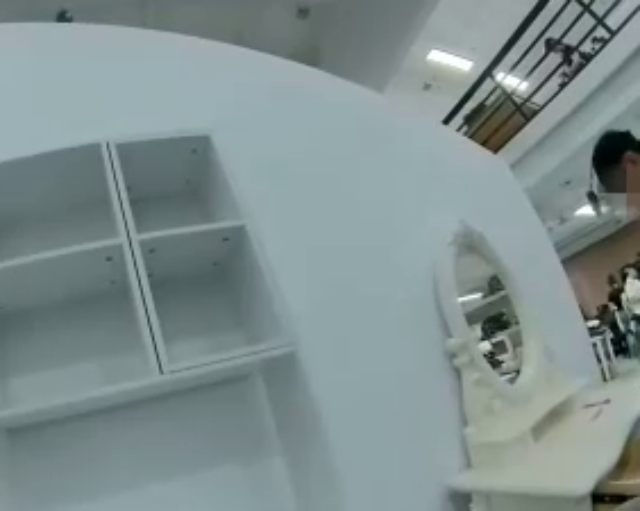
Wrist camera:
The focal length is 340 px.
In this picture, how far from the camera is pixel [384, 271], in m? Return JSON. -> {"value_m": 1.257}
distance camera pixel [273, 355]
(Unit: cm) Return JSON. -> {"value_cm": 68.0}
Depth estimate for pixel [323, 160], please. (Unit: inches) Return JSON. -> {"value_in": 55.6}
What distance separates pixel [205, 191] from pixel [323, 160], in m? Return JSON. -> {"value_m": 0.566}
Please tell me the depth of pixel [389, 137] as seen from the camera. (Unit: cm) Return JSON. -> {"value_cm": 171.1}
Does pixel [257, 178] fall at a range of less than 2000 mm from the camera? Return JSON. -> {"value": true}
